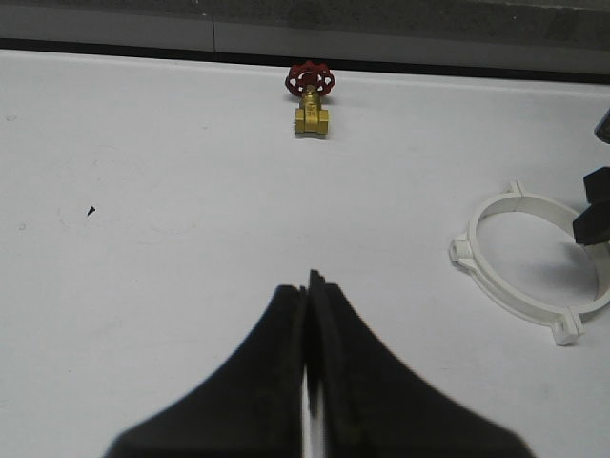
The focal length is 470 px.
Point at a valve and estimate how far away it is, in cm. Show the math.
Pixel: (310, 81)
Endpoints: (308, 132), (311, 61)
Size in the image = sqrt((311 - 308)^2 + (132 - 61)^2) = 71 px
Physical size ≈ 7.6 cm
Depth = focal length * physical size / size in the image = 470 * 7.6 / 71 = 50.3 cm
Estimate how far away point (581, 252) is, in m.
0.41
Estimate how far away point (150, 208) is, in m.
0.40
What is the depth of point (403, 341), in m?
0.34
